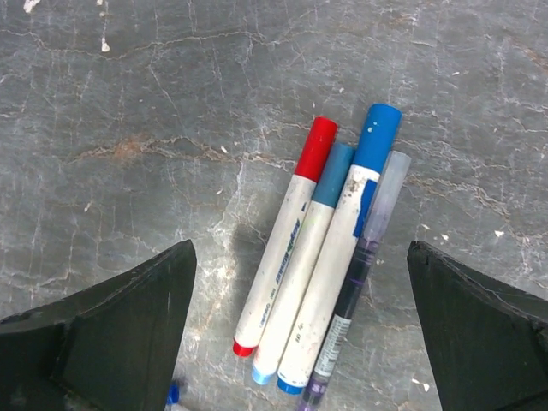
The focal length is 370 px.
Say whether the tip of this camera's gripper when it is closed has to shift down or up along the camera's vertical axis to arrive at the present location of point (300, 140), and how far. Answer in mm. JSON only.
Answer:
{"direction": "up", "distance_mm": 50}

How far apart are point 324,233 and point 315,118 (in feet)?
0.191

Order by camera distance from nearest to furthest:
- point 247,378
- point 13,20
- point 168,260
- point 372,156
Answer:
point 168,260
point 372,156
point 247,378
point 13,20

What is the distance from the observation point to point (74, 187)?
0.205m

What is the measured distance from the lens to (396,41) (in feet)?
0.592

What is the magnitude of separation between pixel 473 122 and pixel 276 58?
104mm

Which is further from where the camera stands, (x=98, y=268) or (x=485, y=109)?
(x=98, y=268)

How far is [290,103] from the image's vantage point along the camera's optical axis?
188mm

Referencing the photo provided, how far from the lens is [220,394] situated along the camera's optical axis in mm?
192

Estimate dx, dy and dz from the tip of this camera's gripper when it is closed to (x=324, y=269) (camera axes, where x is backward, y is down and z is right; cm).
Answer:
(-2.4, 1.3, 1.2)

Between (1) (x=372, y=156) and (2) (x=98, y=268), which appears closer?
(1) (x=372, y=156)

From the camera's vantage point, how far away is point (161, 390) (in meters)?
0.117

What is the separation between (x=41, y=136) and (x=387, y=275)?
0.643 ft

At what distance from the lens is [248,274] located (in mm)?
190

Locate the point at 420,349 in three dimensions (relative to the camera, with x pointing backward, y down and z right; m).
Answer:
(-0.177, 0.072, 0.073)

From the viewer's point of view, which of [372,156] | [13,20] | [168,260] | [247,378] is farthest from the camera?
[13,20]

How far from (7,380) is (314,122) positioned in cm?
15.0

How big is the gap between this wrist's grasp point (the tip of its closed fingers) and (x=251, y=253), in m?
0.048

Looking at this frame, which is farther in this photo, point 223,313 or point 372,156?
point 223,313

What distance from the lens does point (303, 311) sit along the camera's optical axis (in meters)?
0.174

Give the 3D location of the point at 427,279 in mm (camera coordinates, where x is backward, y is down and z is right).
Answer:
(-121, 25, 52)

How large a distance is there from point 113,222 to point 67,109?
0.215 feet

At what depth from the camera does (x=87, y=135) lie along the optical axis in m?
0.204

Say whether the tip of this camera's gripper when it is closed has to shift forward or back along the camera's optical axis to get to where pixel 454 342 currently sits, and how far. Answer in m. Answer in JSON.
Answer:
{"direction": "back", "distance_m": 0.050}

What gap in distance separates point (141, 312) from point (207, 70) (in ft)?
0.442

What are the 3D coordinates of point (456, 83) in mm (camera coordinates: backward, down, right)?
(-176, -61, 91)

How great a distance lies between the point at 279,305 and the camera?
7.01 inches
